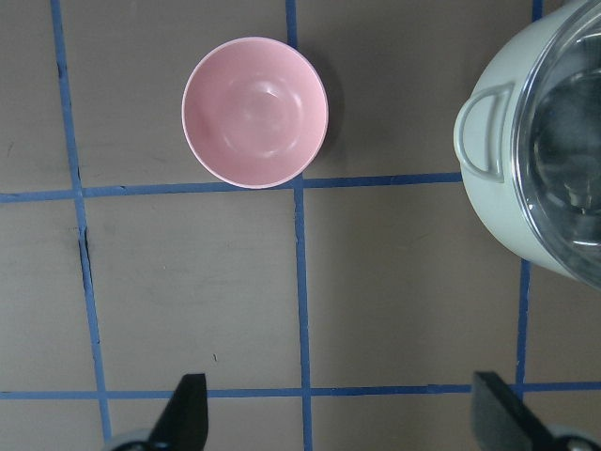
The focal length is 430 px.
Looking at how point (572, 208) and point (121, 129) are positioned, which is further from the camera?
point (121, 129)

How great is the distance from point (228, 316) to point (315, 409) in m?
0.147

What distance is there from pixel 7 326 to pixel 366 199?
17.13 inches

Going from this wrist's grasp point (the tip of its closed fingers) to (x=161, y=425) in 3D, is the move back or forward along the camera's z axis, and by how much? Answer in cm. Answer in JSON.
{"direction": "back", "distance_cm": 4.7}

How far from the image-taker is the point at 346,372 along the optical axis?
49.0 cm

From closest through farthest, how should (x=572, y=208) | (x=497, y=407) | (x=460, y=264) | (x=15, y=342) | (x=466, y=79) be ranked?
(x=497, y=407) < (x=572, y=208) < (x=466, y=79) < (x=460, y=264) < (x=15, y=342)

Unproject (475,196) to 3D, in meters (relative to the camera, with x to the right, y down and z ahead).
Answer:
(0.158, -0.026, 0.401)

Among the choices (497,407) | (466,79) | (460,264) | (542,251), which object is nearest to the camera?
(497,407)

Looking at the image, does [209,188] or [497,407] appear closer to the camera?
[497,407]

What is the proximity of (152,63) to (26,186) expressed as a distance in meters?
0.194

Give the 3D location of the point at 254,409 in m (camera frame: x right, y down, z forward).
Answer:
(-0.058, 0.213, 0.502)

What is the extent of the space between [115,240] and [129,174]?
7.5cm

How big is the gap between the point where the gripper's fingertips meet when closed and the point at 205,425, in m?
0.048

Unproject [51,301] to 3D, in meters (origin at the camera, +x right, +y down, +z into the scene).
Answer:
(-0.287, 0.087, 0.491)

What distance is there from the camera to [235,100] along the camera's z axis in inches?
17.18

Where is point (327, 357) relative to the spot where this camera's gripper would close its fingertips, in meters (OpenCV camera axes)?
(0.014, 0.091, 0.327)

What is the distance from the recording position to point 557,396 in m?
0.484

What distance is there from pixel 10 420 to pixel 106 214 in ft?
0.938

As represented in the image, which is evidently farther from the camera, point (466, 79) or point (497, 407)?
point (466, 79)

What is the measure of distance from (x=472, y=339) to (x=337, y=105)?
29.2cm

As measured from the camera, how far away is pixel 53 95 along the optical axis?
1.491 feet

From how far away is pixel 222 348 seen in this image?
492 mm

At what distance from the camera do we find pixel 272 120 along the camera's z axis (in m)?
0.441

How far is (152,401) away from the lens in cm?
50.6

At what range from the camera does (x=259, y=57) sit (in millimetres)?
405

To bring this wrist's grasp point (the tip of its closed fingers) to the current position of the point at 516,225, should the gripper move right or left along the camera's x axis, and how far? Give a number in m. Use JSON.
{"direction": "right", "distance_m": 0.155}

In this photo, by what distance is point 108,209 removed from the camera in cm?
47.1
